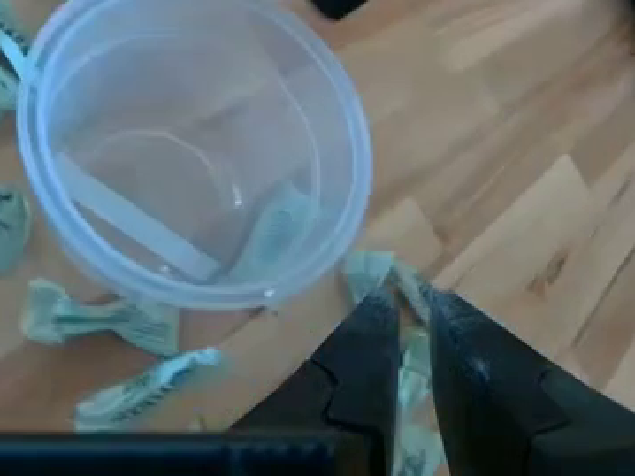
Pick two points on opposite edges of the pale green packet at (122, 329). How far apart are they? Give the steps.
Actual span ≈ 5.6 cm
Endpoints: (25, 307), (177, 342)
Span in pixels = √((177 − 25)² + (342 − 307)²) = 156 px
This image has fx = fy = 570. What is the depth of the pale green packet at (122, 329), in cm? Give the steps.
Depth = focal length × actual span / span in pixels = 570 × 5.6 / 156 = 20.5 cm
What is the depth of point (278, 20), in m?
0.19
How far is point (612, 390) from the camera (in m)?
0.38
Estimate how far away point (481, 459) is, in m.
0.08
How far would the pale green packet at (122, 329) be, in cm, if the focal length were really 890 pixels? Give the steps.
Depth = focal length × actual span / span in pixels = 890 × 5.6 / 156 = 31.9 cm
